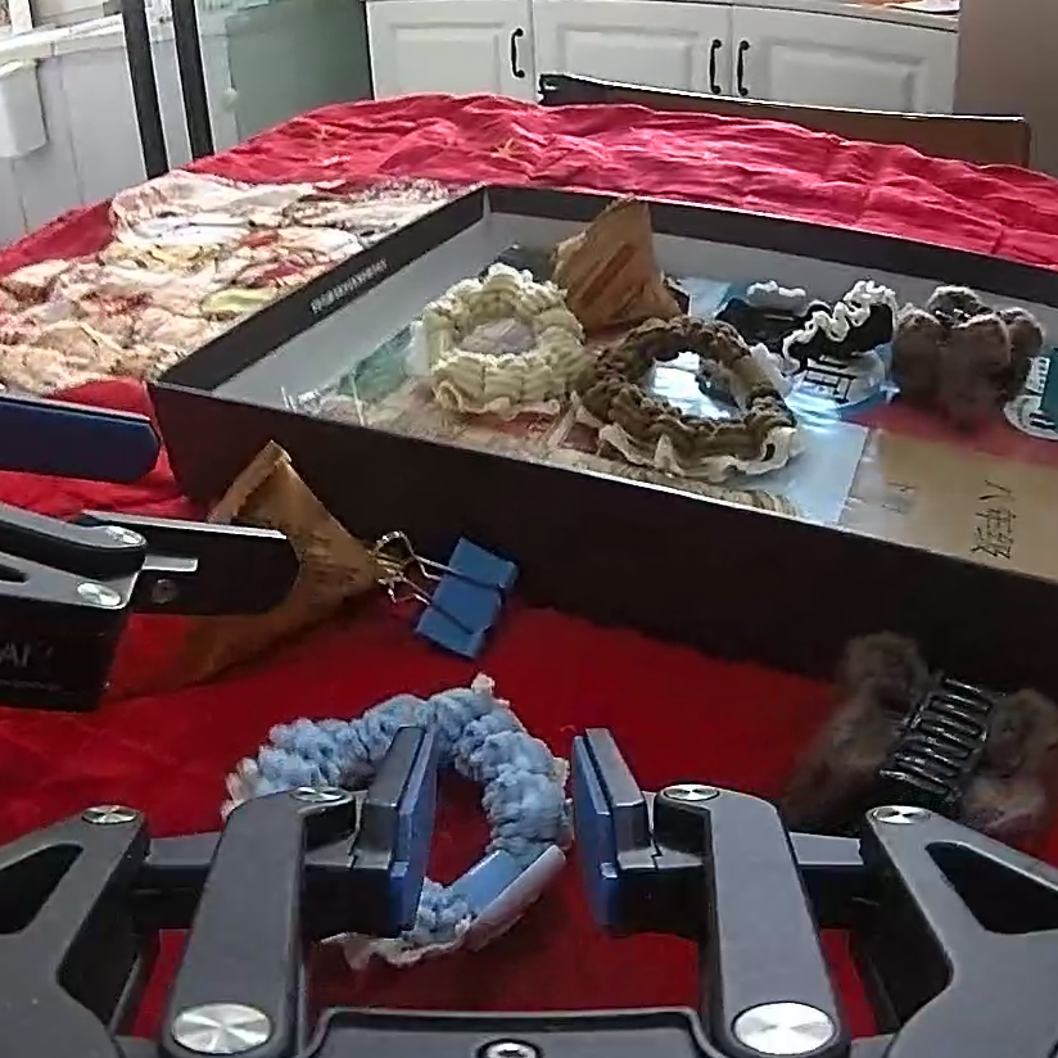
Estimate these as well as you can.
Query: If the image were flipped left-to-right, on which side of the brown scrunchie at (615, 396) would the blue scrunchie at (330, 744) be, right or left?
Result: right
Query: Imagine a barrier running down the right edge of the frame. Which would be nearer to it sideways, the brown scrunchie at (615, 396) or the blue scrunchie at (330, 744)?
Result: the brown scrunchie
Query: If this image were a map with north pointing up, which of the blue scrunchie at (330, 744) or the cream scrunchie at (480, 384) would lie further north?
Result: the cream scrunchie
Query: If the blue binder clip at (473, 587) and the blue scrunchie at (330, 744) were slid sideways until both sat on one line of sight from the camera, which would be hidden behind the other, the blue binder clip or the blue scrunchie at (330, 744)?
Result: the blue binder clip
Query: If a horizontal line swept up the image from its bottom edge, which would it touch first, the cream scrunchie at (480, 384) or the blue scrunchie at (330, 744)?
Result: the blue scrunchie
